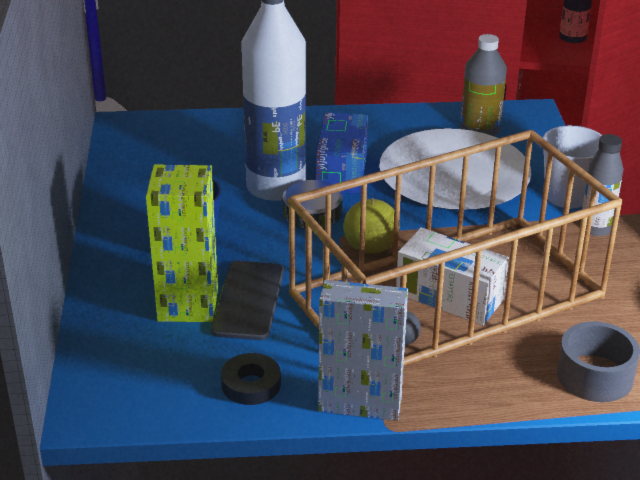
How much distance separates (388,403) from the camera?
138.7 centimetres

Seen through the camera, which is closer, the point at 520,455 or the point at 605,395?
the point at 605,395

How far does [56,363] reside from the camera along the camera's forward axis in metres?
1.479

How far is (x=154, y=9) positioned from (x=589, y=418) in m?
3.388

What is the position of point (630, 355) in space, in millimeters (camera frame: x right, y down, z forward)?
(370, 138, 1447)

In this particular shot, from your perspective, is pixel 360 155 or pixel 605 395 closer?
pixel 605 395

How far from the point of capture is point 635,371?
56.34 inches

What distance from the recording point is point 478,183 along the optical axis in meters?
1.805

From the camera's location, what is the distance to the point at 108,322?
154.3 centimetres

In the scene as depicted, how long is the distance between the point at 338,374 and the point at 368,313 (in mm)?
98

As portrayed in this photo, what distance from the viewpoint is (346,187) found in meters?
1.528

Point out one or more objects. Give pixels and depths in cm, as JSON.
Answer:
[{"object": "plate", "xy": [452, 169], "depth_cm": 183.6}, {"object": "bottle", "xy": [608, 176], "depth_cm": 164.5}]

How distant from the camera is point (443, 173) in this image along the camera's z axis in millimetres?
1827

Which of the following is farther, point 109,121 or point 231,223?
point 109,121

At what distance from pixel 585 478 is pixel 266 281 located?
1271 millimetres

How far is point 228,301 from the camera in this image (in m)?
1.566

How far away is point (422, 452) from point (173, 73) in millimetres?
1895

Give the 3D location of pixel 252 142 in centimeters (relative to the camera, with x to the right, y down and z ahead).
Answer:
(-9.6, -13.9, 172.9)
